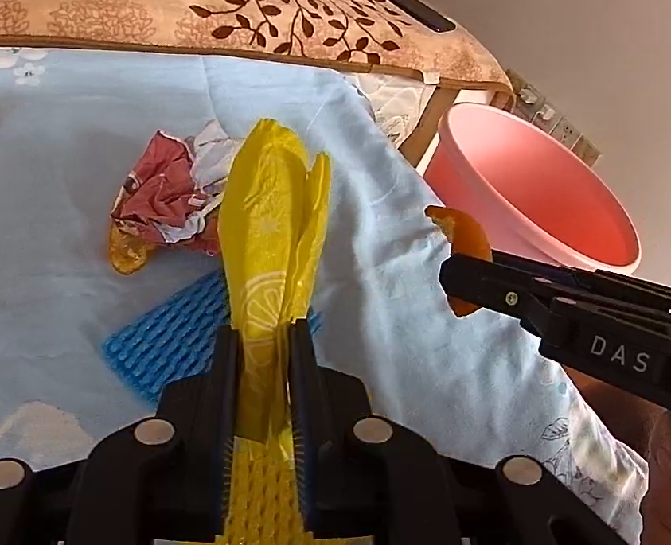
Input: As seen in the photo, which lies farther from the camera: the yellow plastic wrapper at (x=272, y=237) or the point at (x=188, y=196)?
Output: The point at (x=188, y=196).
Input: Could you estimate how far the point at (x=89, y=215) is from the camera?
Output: 8.7 inches.
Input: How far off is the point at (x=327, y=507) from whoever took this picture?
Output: 2.8 inches.
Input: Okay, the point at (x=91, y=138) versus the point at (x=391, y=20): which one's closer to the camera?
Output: The point at (x=91, y=138).
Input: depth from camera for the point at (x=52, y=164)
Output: 9.0 inches.
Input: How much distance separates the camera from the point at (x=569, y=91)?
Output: 52.3 inches.
